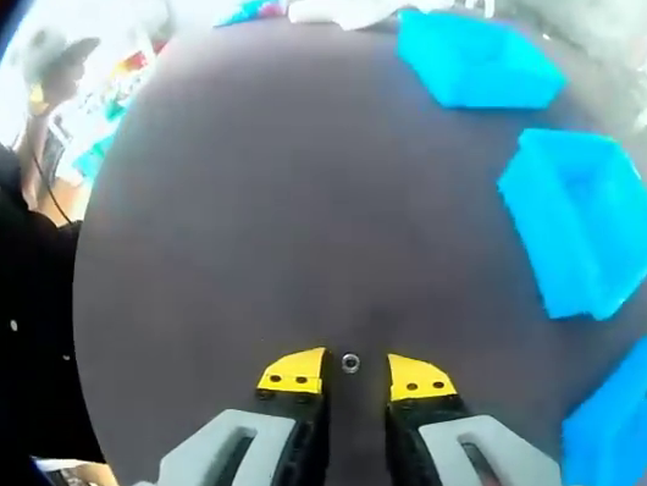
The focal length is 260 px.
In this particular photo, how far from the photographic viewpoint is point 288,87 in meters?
0.202

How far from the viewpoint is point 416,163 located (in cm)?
16.4

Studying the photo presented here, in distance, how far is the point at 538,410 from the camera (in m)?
0.096

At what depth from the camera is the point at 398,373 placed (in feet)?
0.282

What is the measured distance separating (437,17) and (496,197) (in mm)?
210

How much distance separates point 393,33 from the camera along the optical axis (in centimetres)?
24.0

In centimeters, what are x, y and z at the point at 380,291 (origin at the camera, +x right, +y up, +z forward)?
(3.0, -2.6, 13.7)

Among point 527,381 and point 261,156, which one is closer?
point 527,381

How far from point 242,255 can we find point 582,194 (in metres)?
0.287

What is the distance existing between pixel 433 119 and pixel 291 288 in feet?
0.553

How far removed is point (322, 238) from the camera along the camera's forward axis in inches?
5.88

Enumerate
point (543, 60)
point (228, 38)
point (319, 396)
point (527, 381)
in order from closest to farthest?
point (319, 396) → point (527, 381) → point (543, 60) → point (228, 38)

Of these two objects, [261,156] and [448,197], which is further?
[261,156]

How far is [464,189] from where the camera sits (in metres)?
0.154

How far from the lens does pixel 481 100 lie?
17.3 centimetres

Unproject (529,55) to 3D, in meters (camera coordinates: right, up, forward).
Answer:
(0.226, 0.218, 0.165)

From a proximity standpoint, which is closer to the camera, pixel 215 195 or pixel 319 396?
pixel 319 396

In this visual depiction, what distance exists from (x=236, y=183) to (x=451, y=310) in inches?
6.20

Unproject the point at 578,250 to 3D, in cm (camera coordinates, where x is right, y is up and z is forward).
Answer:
(13.4, -0.6, 8.8)

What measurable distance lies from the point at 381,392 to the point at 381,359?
1.9 cm

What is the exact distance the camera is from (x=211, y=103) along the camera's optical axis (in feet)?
0.671

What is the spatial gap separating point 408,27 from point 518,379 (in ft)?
1.009

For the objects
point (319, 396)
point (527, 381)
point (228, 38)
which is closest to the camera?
point (319, 396)
